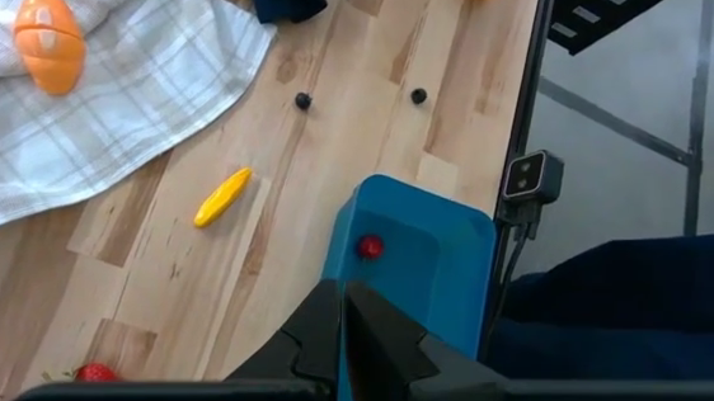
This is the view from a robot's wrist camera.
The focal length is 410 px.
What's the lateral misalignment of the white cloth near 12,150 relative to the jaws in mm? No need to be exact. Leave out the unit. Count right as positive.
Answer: -239
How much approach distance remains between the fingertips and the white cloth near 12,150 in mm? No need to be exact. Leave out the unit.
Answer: 217
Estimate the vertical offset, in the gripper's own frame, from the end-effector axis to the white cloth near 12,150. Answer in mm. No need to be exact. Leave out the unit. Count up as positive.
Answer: +5
